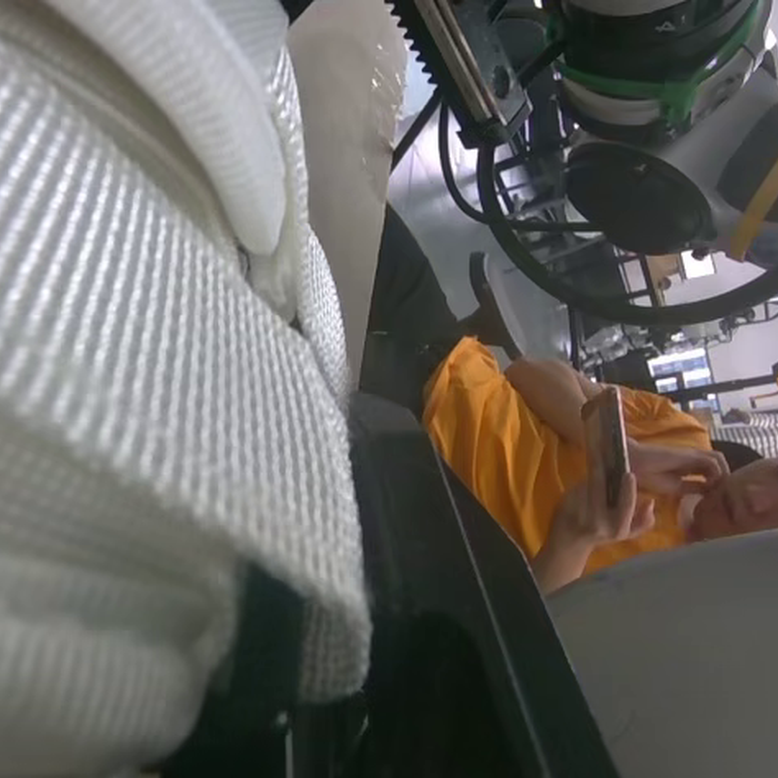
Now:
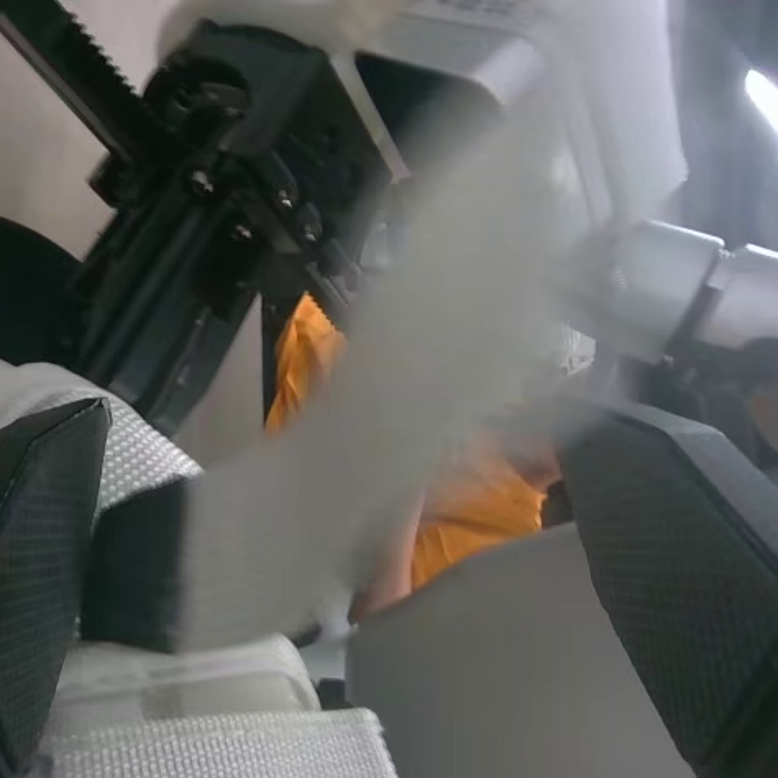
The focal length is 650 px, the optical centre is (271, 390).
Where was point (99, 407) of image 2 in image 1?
on the gripper
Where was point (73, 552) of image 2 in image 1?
on the gripper
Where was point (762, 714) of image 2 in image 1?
on the gripper
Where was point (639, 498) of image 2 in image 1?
on the gripper
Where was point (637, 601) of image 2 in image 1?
on the gripper
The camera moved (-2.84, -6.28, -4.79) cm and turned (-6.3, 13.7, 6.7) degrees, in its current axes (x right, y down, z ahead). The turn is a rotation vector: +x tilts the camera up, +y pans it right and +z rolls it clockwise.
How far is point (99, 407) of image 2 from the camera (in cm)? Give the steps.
Same point in image 1: it moves with the camera, so can't triangulate
Estimated depth ≈ 9.3 cm
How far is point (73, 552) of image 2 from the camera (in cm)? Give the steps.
Same point in image 1: it moves with the camera, so can't triangulate
Estimated depth ≈ 8.3 cm
